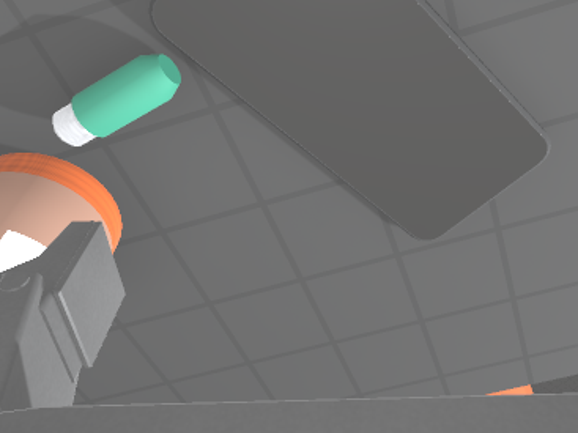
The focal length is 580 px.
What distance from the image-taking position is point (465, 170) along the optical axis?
245mm

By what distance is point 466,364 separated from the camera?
335 mm

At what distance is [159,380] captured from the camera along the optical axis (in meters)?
0.354

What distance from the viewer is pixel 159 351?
339 mm

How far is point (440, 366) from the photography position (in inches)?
13.27

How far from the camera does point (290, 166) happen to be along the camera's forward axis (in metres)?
0.259

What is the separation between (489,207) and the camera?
266 millimetres
